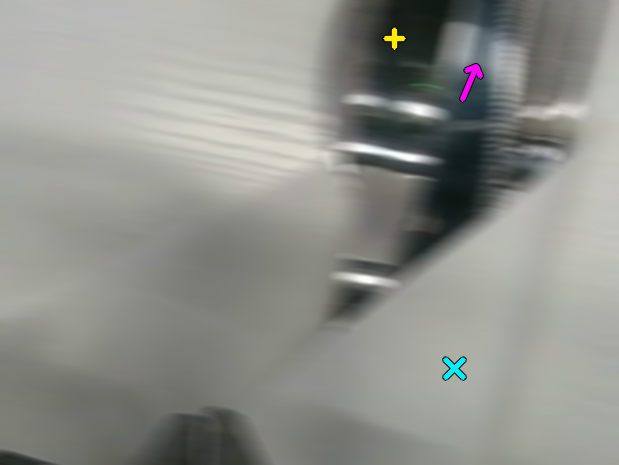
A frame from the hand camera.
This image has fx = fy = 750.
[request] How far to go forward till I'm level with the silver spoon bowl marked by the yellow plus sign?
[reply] 8.8 centimetres or so.
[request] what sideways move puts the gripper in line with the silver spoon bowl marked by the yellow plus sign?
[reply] 4.5 centimetres to the right.
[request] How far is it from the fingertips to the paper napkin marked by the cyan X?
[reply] The paper napkin marked by the cyan X is 7.4 centimetres away.
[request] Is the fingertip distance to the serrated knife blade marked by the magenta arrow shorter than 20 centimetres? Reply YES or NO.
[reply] YES.
